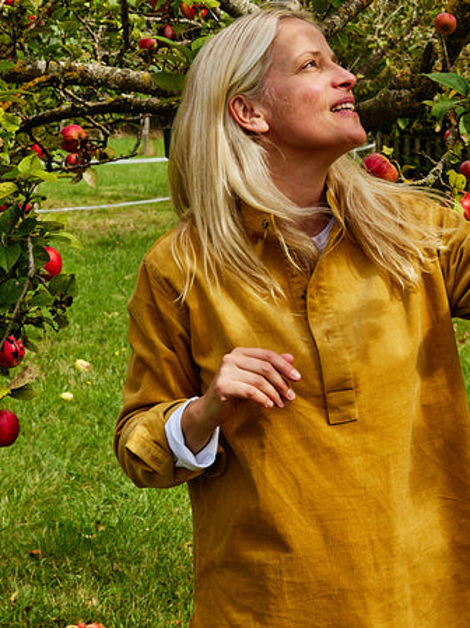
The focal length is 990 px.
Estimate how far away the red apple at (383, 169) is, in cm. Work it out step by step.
Edges: (363, 158), (398, 179)
Physical size ~ 10.1 cm
Size in the image = sqrt((398 - 363)**2 + (179 - 158)**2) = 41 px
Distance = focal length * physical size / size in the image = 990 * 10.1 / 41 = 243.9 cm
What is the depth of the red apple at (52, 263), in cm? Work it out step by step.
Edges: (51, 246), (48, 280)
Physical size ~ 7.6 cm
Size in the image = sqrt((51 - 48)**2 + (280 - 246)**2) = 34 px
Distance = focal length * physical size / size in the image = 990 * 7.6 / 34 = 221.3 cm
